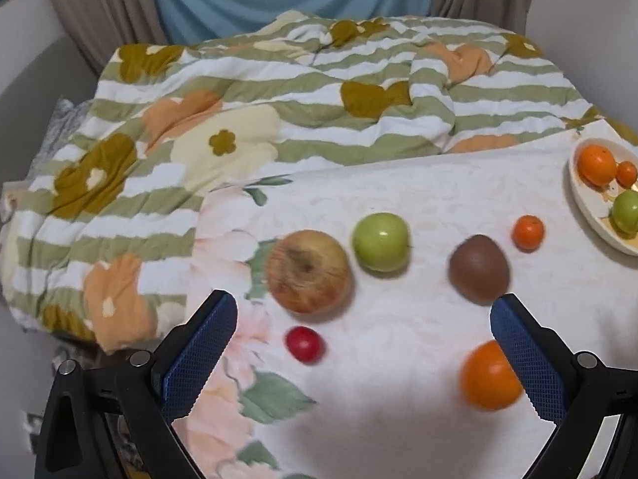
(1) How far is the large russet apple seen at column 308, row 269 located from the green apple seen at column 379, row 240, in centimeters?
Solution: 6.5 centimeters
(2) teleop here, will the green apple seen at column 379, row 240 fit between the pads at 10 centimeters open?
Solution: yep
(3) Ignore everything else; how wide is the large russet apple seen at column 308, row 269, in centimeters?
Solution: 6.8 centimeters
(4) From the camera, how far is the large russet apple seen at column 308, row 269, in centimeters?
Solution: 23.2 centimeters
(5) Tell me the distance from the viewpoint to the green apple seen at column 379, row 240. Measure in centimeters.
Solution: 25.6 centimeters
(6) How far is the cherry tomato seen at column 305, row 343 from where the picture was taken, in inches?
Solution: 9.0 inches
